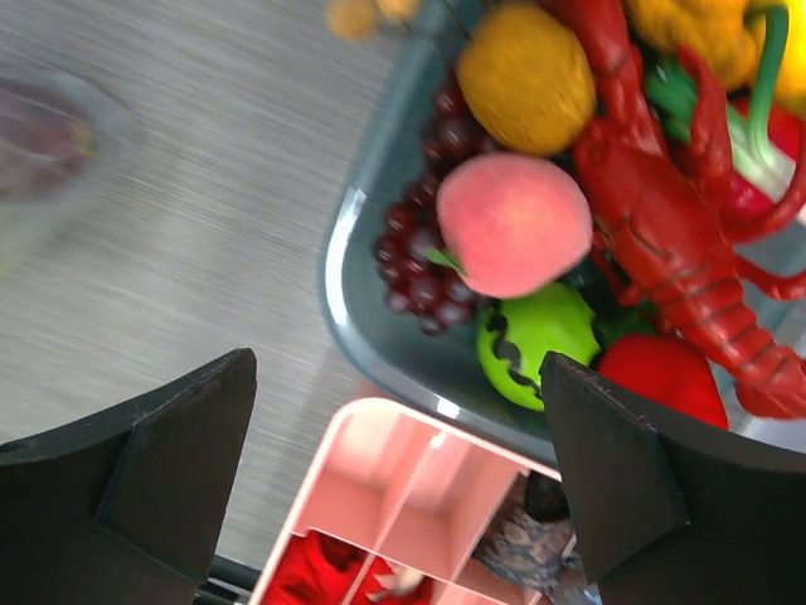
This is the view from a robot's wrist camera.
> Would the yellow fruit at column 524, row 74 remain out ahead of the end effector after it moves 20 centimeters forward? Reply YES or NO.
NO.
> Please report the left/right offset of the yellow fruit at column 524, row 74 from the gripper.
Looks like 5.5 centimeters to the right.
